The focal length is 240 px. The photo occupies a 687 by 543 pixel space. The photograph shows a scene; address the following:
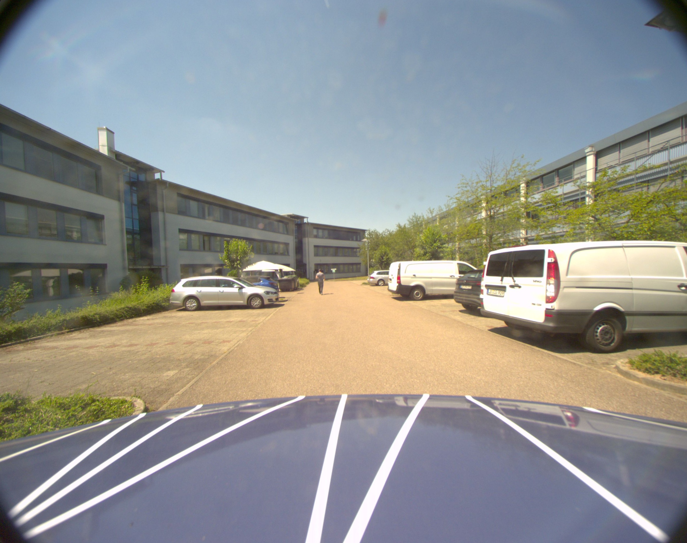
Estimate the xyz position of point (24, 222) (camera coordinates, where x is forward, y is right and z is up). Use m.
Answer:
(11.99, -15.91, 2.55)

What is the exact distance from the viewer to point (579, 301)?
385 centimetres

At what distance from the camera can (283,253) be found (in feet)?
120

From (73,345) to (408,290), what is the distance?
11.0 m

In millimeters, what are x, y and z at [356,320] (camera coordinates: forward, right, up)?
(8010, 382, -1525)

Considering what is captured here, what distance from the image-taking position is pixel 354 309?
399 inches

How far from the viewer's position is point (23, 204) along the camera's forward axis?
38.7 feet

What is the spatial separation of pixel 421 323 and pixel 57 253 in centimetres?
1914

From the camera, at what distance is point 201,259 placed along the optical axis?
23.7m

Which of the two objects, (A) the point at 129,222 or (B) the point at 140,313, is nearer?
(B) the point at 140,313

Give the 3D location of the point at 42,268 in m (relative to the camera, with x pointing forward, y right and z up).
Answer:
(12.52, -15.68, 0.31)

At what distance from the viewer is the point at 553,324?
3.86 meters

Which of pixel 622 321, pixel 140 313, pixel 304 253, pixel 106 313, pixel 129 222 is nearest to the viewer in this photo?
pixel 622 321

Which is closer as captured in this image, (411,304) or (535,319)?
(535,319)

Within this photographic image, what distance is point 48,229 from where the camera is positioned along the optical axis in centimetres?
1428

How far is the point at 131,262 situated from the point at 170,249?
2871mm

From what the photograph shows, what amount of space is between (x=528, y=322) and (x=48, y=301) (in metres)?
20.8

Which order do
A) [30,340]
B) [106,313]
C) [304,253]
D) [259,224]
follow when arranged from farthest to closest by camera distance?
1. [304,253]
2. [259,224]
3. [106,313]
4. [30,340]

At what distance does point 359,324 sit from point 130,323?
26.3 ft

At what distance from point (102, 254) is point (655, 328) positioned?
24118 millimetres

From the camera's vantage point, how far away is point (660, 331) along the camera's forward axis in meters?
4.04

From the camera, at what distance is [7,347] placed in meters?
5.57

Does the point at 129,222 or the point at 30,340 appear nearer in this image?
the point at 30,340
